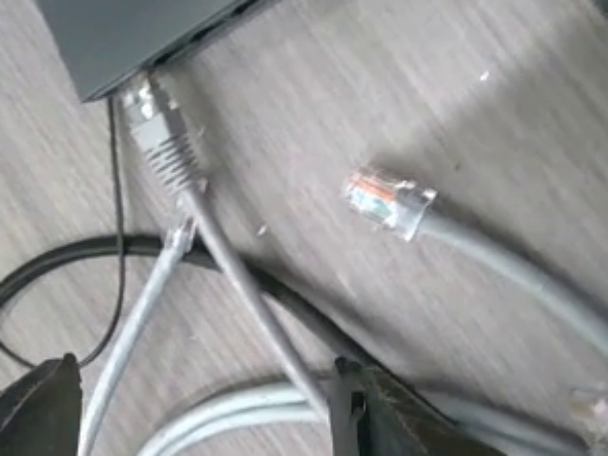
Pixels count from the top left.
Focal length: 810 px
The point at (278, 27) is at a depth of 0.221 m.
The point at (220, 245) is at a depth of 0.227 m.
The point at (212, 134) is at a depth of 0.240 m.
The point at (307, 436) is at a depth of 0.253 m.
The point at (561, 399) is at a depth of 0.210 m.
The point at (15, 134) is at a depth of 0.281 m.
